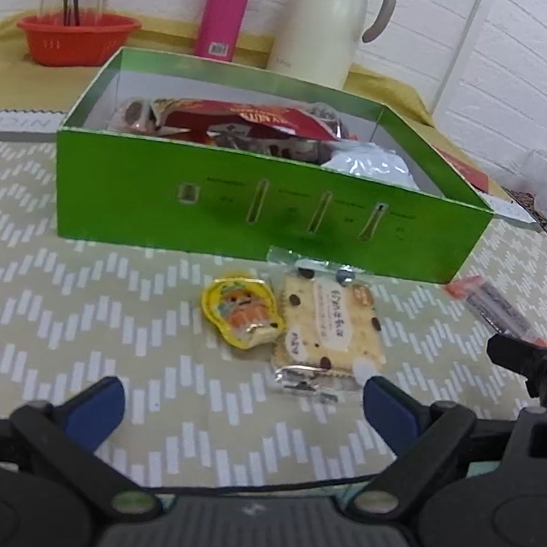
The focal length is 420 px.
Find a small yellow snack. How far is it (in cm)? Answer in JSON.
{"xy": [242, 308], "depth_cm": 19.7}
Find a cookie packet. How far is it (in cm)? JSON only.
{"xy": [328, 351], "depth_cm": 19.9}
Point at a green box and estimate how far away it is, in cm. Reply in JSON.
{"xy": [122, 188], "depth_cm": 20.6}
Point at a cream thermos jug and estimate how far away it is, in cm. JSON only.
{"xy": [316, 42], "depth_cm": 54.6}
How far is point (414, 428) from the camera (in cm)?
10.0
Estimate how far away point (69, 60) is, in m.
0.45
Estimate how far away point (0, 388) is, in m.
0.15
